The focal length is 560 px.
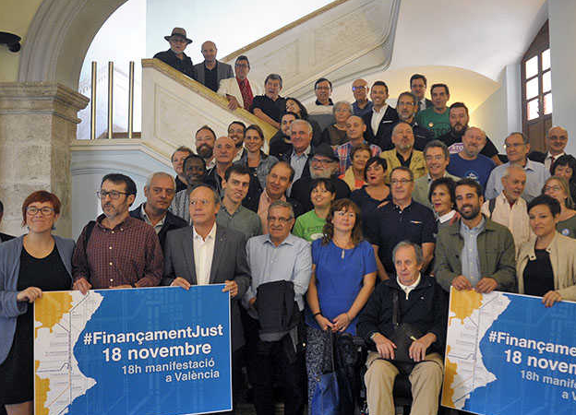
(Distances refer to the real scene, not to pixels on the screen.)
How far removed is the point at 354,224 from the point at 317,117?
4.64 metres

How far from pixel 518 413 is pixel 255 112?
553 cm

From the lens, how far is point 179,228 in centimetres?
365

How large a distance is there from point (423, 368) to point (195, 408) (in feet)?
4.38

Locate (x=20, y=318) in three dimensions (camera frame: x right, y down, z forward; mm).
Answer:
(-1409, 586, 3033)

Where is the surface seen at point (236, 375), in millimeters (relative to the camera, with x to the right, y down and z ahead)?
(-341, 1132, 3806)

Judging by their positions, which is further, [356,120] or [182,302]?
[356,120]

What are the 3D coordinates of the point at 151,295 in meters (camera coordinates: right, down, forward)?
(-0.77, 0.50, 3.24)

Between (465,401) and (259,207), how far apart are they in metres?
2.05

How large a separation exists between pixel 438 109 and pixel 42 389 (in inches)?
179

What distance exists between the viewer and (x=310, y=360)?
11.7ft

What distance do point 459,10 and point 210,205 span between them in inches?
360

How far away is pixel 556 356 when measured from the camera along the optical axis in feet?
10.1

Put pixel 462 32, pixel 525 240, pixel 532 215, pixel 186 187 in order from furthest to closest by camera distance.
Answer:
pixel 462 32, pixel 186 187, pixel 525 240, pixel 532 215

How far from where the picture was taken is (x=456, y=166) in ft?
16.1

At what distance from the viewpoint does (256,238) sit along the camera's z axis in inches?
144

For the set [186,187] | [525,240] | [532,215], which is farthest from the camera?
[186,187]

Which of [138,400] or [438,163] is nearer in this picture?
[138,400]

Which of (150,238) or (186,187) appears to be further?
(186,187)

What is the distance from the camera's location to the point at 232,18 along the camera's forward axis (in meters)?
14.0

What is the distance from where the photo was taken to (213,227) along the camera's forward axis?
3.42m

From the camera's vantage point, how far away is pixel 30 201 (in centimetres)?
295

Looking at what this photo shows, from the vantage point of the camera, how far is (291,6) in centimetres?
1390
